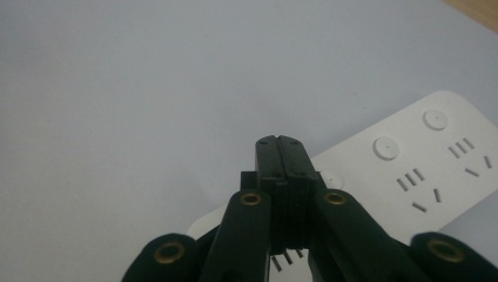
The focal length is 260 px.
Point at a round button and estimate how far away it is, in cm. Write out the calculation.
Position in the image: (387, 149)
Edges: (377, 139), (394, 157)
Apparent size = √((394 − 377)² + (157 − 139)²) = 25 px
Physical size ≈ 1.4 cm
Depth = focal length × physical size ÷ apparent size = 260 × 1.4 ÷ 25 = 14.6 cm
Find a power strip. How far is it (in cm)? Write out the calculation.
Position in the image: (416, 166)
Edges: (389, 116), (446, 223)
Apparent size = √((446 − 389)² + (223 − 116)²) = 121 px
Physical size ≈ 6.7 cm
Depth = focal length × physical size ÷ apparent size = 260 × 6.7 ÷ 121 = 14.4 cm
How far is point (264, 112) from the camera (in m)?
0.20
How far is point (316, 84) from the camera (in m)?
0.21
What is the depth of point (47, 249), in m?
0.15
